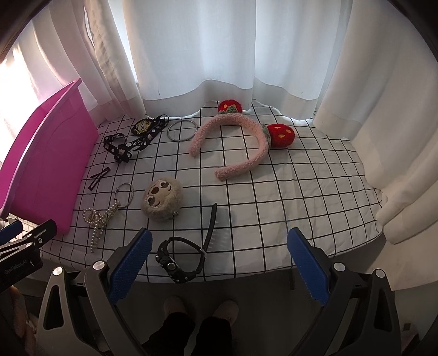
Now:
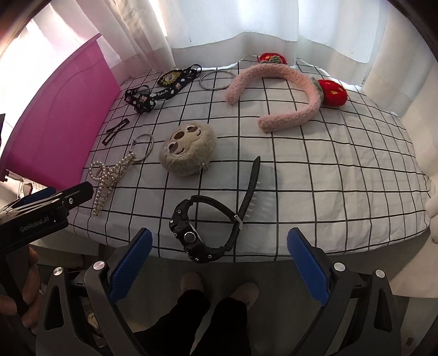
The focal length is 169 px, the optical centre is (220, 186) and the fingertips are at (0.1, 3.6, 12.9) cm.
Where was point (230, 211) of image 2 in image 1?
[197, 246]
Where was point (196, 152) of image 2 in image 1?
[169, 204]
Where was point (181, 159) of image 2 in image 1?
[158, 210]
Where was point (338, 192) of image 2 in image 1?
[282, 222]
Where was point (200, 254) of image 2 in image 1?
[180, 277]
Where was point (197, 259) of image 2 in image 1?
[178, 280]
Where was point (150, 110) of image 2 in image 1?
[127, 160]
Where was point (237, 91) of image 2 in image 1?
[198, 145]
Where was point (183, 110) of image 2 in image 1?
[155, 161]
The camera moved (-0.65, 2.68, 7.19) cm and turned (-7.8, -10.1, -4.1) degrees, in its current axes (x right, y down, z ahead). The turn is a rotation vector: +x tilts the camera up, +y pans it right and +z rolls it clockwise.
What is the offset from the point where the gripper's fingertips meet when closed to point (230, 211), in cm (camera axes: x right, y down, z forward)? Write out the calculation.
Same point in image 1: (197, 246)
Lens distortion: small
Without the rotation = (197, 246) rotated by (7.8, 10.1, 4.1) degrees = (224, 220)
Disparity in y = 220 − 211 = 9 px, too small to triangulate
Depth ≈ 17.0 cm
Right of the camera = (x − centre x) × depth ÷ focal length = (230 − 220) × 17.0 ÷ 169 = 1.0 cm
Down from the camera = (y − centre y) × depth ÷ focal length = (211 − 186) × 17.0 ÷ 169 = 2.5 cm
From the fingertips = (right, down, depth) − fingertips = (1.0, 2.5, 17.0) − (0.1, 3.6, 12.9) = (0.9, -1.1, 4.1) cm
Would the fingertips close on that exact spot? no
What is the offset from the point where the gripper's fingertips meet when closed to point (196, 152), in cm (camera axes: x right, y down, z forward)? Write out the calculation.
Same point in image 1: (169, 204)
Lens distortion: too large to triangulate
Depth ≈ 18.1 cm
Right of the camera ≈ -2.6 cm
Down from the camera ≈ -3.8 cm
From the fingertips = (right, down, depth) − fingertips = (-2.6, -3.8, 18.1) − (0.1, 3.6, 12.9) = (-2.7, -7.4, 5.2) cm
Would the fingertips close on that exact spot? no
